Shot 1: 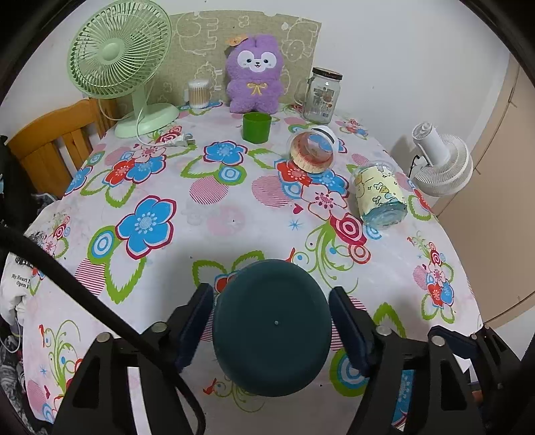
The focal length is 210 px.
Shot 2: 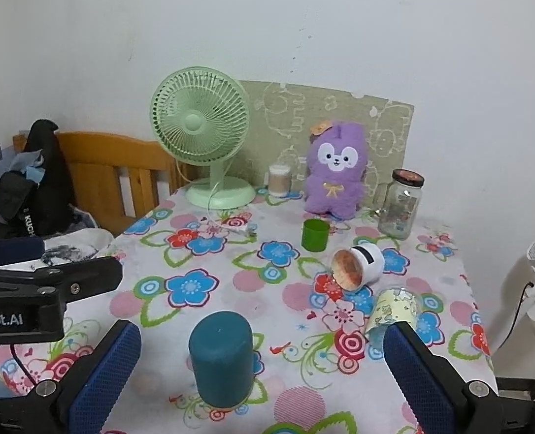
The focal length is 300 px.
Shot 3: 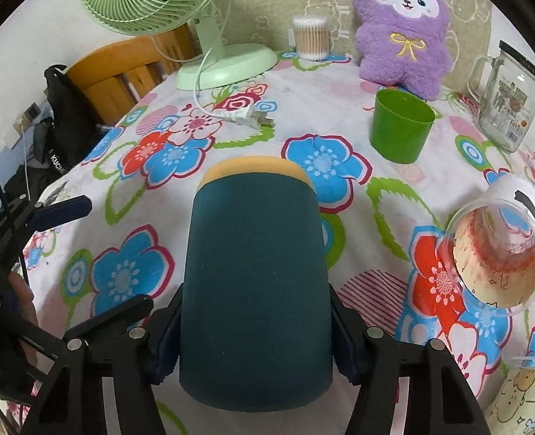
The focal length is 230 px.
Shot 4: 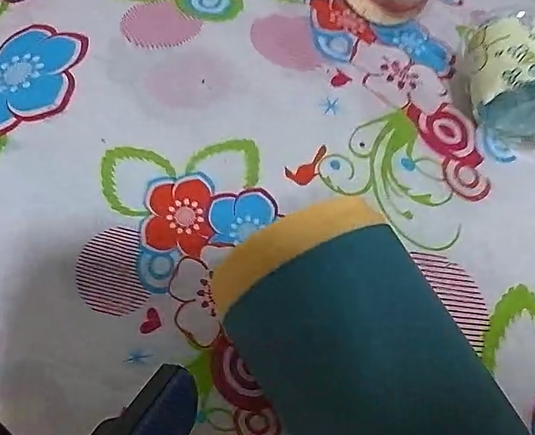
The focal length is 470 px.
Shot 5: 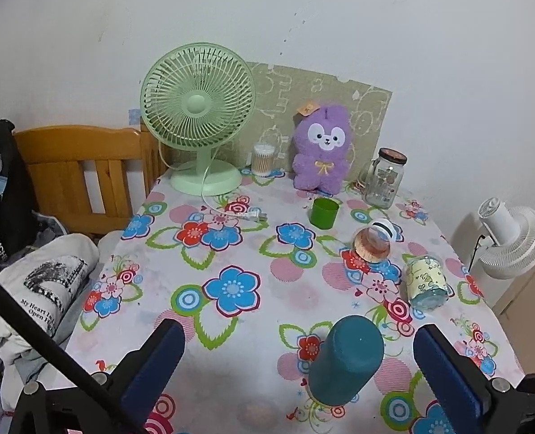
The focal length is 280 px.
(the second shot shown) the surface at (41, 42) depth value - 80.2 cm
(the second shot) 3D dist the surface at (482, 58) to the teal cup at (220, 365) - 81.8 cm
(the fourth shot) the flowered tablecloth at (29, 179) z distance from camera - 19.8 cm
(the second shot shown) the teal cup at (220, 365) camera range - 24.1 cm
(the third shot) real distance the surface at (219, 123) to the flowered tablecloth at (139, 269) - 16.6 cm
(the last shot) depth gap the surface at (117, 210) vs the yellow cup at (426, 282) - 42.3 cm
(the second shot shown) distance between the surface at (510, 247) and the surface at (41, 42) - 179.6 cm
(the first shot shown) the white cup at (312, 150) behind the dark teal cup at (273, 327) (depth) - 25.0 cm
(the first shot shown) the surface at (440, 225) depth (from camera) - 29.8 cm
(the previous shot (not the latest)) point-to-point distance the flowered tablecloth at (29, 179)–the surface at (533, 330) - 25.4 cm
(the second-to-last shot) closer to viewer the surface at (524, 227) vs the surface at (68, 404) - the surface at (68, 404)
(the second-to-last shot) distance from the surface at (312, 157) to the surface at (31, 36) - 19.8 cm
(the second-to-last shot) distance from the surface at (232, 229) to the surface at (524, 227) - 16.3 cm
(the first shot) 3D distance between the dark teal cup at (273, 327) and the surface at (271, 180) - 24.4 cm
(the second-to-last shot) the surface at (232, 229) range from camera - 20.1 cm
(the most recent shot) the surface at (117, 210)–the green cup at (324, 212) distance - 64.5 cm
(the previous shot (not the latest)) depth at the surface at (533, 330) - 19.6 cm
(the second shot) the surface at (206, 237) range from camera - 59.8 cm
